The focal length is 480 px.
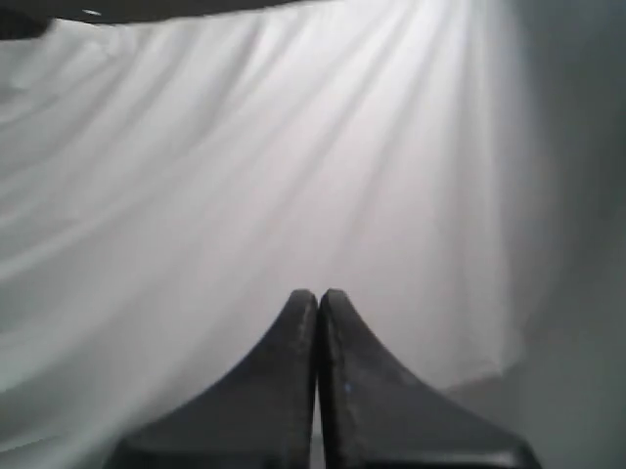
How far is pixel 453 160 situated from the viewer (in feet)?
2.81

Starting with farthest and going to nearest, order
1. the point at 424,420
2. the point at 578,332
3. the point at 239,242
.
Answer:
the point at 239,242 > the point at 578,332 > the point at 424,420

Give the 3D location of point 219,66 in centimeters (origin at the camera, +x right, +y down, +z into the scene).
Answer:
(-17.8, -28.5, 92.8)

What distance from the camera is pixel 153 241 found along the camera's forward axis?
37.12 inches

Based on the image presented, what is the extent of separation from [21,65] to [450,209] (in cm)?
88.7

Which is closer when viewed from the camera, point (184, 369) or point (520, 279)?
point (520, 279)

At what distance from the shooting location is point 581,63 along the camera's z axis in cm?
82.0

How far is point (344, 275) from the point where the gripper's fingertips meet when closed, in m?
0.78

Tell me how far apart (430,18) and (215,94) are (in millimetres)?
422

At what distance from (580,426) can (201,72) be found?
0.91m

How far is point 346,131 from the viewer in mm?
893

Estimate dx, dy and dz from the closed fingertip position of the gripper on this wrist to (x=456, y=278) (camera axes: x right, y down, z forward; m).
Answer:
(0.249, 0.077, 0.721)

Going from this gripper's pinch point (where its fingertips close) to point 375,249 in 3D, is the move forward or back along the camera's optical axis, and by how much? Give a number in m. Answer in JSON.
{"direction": "forward", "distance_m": 0.758}

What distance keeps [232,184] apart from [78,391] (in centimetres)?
51.6

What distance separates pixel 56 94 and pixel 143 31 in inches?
8.46

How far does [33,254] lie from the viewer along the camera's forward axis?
0.96 meters

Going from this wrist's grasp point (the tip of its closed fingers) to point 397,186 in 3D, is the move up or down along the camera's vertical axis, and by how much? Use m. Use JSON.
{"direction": "up", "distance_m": 0.087}

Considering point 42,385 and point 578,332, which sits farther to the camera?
point 42,385

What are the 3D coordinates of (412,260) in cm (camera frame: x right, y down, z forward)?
(17.9, 8.1, 86.2)

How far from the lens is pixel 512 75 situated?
84.8cm

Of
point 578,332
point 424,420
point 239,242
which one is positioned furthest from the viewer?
point 239,242

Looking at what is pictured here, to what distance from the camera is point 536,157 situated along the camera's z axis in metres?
0.82

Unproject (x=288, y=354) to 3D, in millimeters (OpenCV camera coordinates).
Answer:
(-4, 24, 83)

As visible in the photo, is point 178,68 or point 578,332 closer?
point 578,332

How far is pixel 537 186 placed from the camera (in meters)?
0.82

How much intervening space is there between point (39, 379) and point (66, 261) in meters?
0.24

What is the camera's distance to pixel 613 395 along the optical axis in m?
0.79
